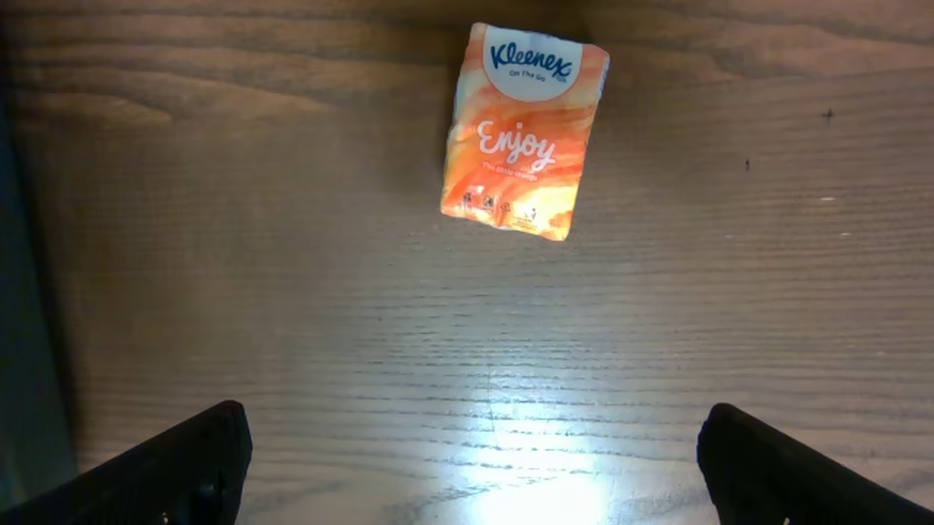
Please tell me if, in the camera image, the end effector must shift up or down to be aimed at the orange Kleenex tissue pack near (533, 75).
Up.
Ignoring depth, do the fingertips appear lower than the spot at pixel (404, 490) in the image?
No.
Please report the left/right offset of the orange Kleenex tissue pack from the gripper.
2.3 cm to the right.
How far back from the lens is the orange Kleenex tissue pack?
About 17.1 cm.
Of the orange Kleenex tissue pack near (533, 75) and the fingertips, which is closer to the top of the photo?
The orange Kleenex tissue pack near (533, 75).
